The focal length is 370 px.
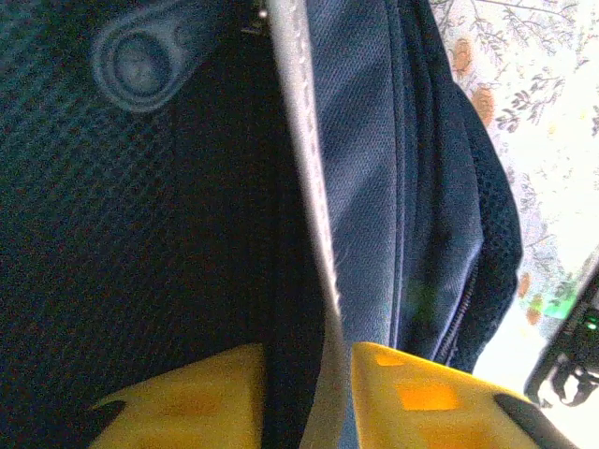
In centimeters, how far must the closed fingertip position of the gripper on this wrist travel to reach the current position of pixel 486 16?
24.9

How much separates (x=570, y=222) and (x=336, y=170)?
1.123ft

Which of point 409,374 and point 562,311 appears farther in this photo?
point 562,311

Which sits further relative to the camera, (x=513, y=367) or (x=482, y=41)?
(x=513, y=367)

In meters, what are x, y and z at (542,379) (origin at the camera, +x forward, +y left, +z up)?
(0.356, -0.237, -0.152)

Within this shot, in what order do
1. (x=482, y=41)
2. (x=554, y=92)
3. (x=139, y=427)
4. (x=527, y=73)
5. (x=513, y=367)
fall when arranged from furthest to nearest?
(x=513, y=367) > (x=554, y=92) > (x=527, y=73) > (x=482, y=41) > (x=139, y=427)

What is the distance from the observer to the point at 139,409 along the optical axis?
0.06m

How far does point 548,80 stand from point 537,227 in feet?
0.40

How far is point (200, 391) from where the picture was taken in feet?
0.23

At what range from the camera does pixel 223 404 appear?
6.4cm

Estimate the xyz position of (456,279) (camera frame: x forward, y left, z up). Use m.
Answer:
(0.165, -0.070, -0.025)

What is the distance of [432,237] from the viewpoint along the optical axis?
16.5 centimetres

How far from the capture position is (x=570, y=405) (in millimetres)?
408

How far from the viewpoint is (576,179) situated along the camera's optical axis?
1.126 ft

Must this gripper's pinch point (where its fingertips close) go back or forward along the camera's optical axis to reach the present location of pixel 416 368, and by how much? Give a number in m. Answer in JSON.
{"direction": "back", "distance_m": 0.019}

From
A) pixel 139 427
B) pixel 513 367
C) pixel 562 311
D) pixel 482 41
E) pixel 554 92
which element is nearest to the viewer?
pixel 139 427

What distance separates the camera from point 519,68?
26.5cm

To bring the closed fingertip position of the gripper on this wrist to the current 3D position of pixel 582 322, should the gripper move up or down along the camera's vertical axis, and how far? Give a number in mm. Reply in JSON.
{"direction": "down", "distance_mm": 67}

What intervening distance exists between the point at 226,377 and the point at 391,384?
0.105 feet

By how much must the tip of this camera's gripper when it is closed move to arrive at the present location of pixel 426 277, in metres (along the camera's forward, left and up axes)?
(0.070, -0.054, 0.011)

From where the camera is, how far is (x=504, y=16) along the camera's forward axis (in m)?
0.24

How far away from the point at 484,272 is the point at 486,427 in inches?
5.66

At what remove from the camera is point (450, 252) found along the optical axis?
0.542 feet

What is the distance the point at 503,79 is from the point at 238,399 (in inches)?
10.94

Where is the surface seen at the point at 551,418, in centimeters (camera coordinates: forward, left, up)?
(38.1, -26.3, -20.4)

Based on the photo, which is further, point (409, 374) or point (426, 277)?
point (426, 277)

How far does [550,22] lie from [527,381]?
1.034ft
